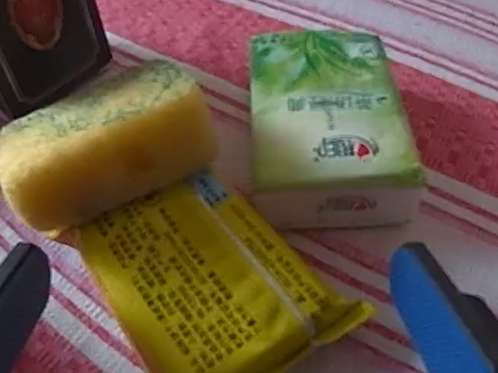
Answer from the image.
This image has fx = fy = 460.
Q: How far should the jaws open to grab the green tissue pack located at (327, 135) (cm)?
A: Approximately 5.1 cm.
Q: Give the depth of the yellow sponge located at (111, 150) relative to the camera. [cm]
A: Approximately 12.4 cm.
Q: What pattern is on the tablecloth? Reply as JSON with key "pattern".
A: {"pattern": "stripes"}
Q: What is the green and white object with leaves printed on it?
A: It looks like a pack of tissues.
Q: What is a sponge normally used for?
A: It is normally used for wiping and cleaning surfaces or dishes.
